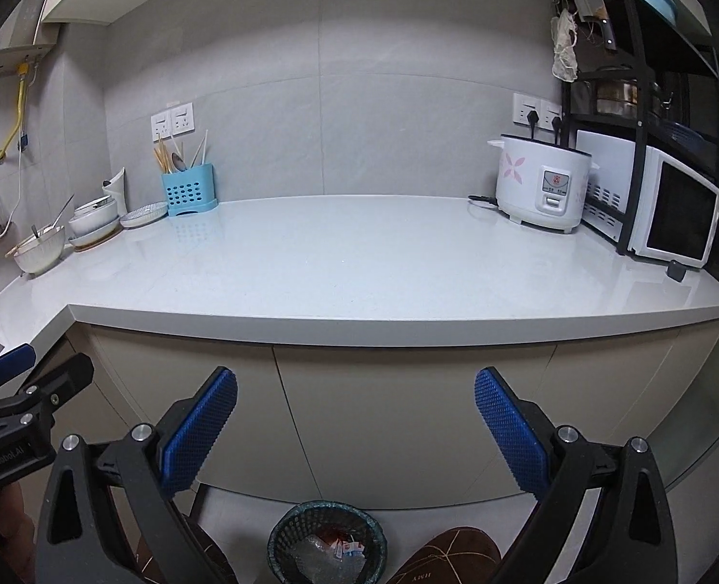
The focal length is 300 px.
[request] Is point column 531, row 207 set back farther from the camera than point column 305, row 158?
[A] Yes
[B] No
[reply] B
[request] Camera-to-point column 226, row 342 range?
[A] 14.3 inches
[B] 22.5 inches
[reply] A
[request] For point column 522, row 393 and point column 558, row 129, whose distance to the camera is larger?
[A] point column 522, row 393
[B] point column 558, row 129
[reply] B
